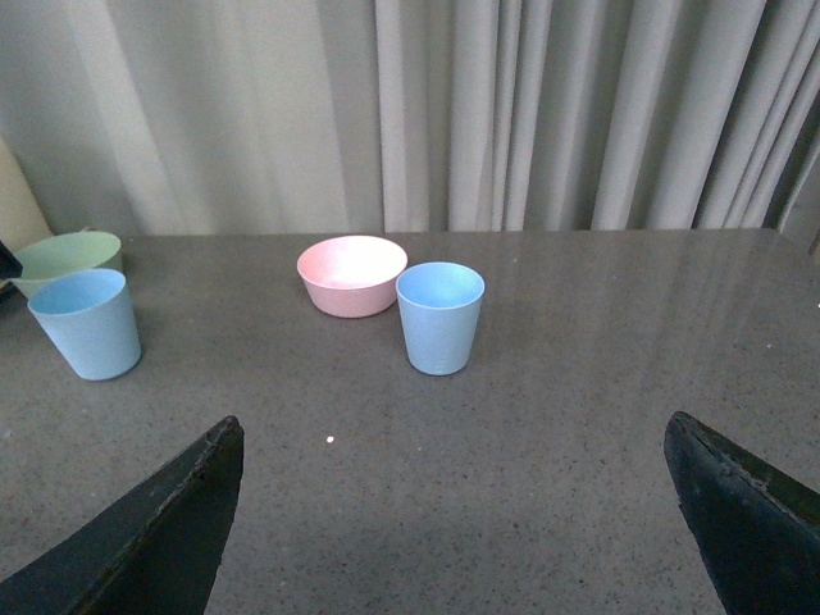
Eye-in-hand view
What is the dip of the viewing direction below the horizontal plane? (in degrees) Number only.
33
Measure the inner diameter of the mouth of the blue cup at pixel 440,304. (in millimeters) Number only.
69
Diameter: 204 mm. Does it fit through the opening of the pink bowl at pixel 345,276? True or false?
False.
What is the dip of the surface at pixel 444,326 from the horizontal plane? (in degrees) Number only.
82
